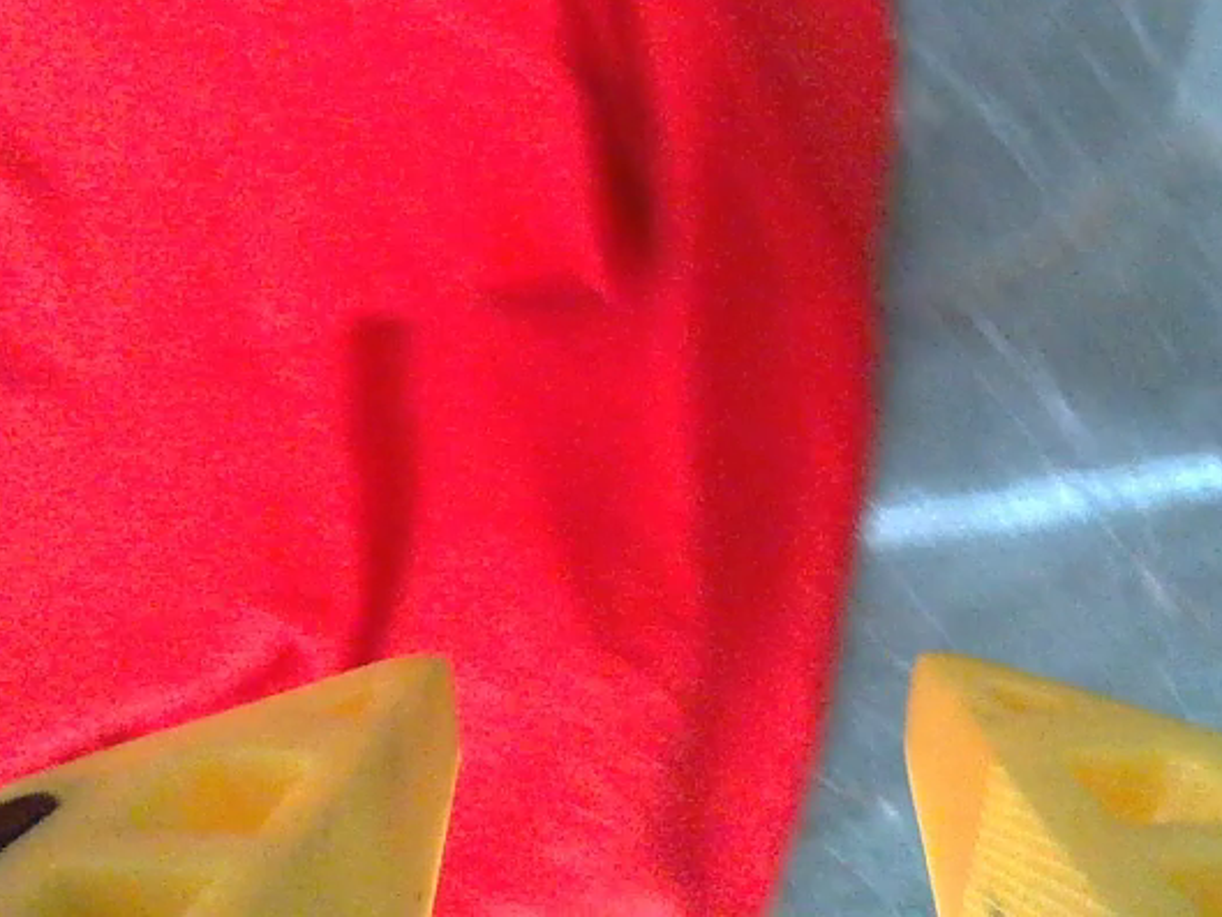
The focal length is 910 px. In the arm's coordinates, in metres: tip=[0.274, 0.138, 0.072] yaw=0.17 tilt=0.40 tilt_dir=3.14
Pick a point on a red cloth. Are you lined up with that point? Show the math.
Red cloth: at (511, 91)
Spot straight below the gripper: (809, 471)
Gap right in the image ≈ -0.045 m
Gap up in the image ≈ 0.054 m
Image right, in the arm's axes = (cos(yaw), sin(yaw)) = (cos(0.17), sin(0.17)) = (0.986, 0.169)
Image up, in the arm's axes = (-sin(yaw), cos(yaw)) = (-0.169, 0.986)
Move = gap right × image right + gap up × image up = -0.045 × (0.986, 0.169) + 0.054 × (-0.169, 0.986) = (-0.053, 0.046) m
Goal = tip + move = (0.274, 0.138) + (-0.053, 0.046) = (0.221, 0.184) m
Length of the move = √((-0.053)² + 0.046²) = 0.070 m
Lined up (within 0.02 m)? 0.070 ≥ 0.02, so no
